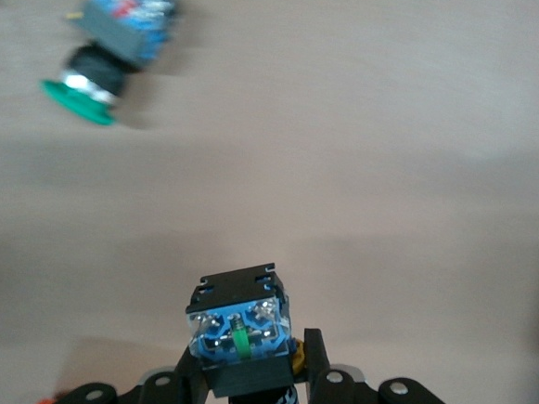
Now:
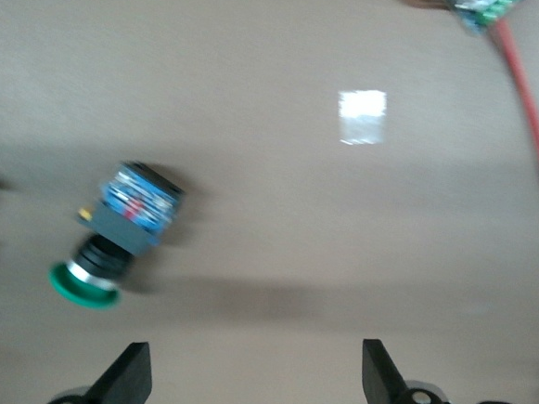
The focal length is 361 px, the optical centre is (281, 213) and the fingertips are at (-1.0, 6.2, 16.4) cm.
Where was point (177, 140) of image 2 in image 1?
out of view
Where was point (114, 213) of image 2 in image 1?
[106, 13]
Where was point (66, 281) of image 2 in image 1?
[60, 90]
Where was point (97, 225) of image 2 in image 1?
[90, 23]
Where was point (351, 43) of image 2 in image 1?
out of view
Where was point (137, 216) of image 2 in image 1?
[129, 16]
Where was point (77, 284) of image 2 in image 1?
[72, 94]
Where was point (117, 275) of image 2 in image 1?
[112, 89]
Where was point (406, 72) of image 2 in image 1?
out of view
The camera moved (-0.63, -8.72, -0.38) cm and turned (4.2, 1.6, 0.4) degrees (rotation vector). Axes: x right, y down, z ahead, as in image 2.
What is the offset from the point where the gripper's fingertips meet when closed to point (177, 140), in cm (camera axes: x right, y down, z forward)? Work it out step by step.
Match in image 1: out of view, so can't triangulate
Estimated depth ≈ 20.9 cm
Right of the camera = (x - centre x) × depth / focal length = (177 - 281) × 20.9 / 361 = -6.0 cm
Down from the camera = (y - centre y) × depth / focal length = (140 - 213) × 20.9 / 361 = -4.2 cm
From the fingertips = (right, down, depth) - fingertips = (-6.0, -4.2, 20.9) - (-1.0, 6.2, 16.4) = (-5.0, -10.4, 4.5) cm
Between the fingers? no
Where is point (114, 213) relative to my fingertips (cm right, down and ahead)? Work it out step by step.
Match in image 1: (106, 13)
Lens distortion: small
With the camera's turn undone = (106, 13) rotated by (-4.2, -1.6, -0.4) degrees = (99, 45)
Parallax in y = 45 - 213 = -168 px
Pixels from centre = 45 - 213 = -168 px
Depth = (focal length × move down - pixels from centre × move ahead) / parallax = (361 × (-8.72) - (-168) × (-0.38)) / (-168) = (-3147.92 - 63.84) / (-168) = -3211.76 / (-168) = 19.1 cm
Right of the camera = (x - centre x) × depth / focal length = (114 - 281) × 19.1 / 361 = -8.8 cm
Down from the camera = (y - centre y) × depth / focal length = (213 - 213) × 19.1 / 361 = 0.0 cm
From the fingertips = (right, down, depth) - fingertips = (-8.8, 0.0, 19.1) - (-1.0, 6.2, 16.4) = (-7.8, -6.2, 2.7) cm
Between the fingers? no
